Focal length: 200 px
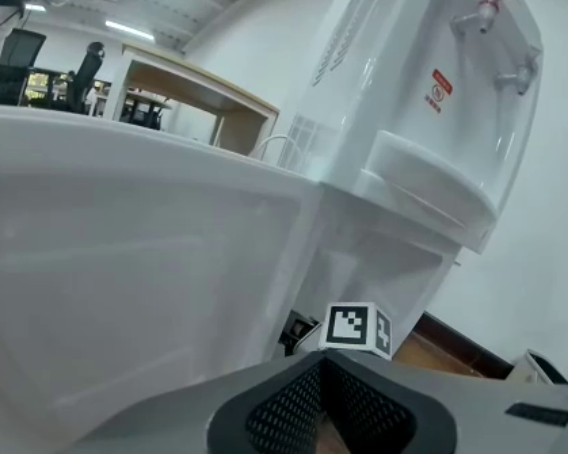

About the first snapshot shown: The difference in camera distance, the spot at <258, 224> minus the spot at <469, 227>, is -6.1cm.
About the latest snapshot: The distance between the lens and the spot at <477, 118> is 18.0cm.
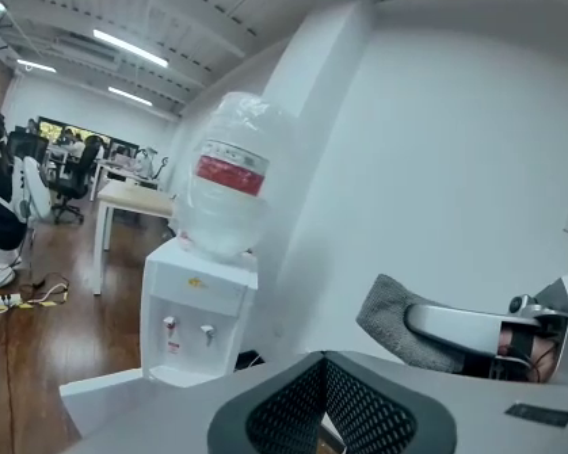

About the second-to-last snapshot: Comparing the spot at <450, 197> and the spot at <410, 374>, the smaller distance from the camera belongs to the spot at <410, 374>.
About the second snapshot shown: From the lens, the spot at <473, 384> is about 4.2cm away.
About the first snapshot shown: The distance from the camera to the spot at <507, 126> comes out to 18.4cm.
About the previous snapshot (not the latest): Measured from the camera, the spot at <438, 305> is 63.3cm away.
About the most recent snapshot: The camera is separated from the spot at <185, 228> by 54.3cm.
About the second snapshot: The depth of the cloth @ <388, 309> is 13.9cm.
